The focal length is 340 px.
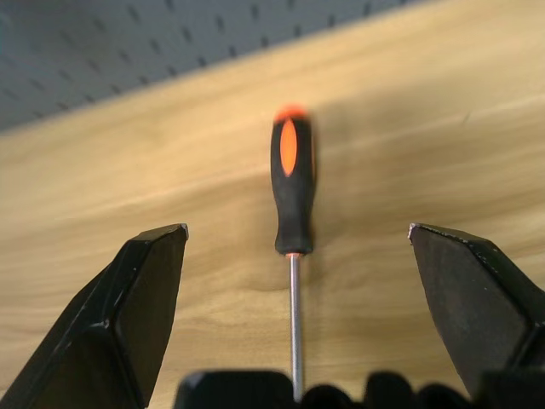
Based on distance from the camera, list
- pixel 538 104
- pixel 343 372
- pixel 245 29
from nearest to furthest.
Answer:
pixel 343 372 < pixel 538 104 < pixel 245 29

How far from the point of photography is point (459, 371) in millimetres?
78

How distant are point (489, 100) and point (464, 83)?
0.69 inches

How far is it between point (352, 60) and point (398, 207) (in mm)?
107

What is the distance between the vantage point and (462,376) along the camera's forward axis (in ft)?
0.251

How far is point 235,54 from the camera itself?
0.245 m

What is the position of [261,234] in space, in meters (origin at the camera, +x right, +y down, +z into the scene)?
(-0.005, 0.016, 0.189)

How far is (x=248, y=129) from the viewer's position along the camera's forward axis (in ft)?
0.722

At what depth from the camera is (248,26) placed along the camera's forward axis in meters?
0.225

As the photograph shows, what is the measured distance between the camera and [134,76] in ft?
0.834

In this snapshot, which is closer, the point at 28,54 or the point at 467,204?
the point at 467,204

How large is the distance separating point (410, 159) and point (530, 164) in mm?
55

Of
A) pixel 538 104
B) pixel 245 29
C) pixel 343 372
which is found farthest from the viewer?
pixel 245 29

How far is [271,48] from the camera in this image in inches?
9.50

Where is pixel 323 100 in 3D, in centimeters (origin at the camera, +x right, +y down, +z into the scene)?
(3.3, -6.6, 21.1)

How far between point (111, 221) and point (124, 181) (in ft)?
0.099

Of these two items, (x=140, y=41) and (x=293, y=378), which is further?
(x=140, y=41)

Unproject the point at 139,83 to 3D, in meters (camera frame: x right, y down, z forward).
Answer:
(-0.103, -0.096, 0.260)

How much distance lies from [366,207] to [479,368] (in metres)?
0.112

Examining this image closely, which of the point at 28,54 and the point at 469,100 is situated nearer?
the point at 469,100

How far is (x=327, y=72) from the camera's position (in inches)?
8.64

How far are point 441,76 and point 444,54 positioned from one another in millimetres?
17

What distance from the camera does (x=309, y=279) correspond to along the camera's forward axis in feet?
0.563
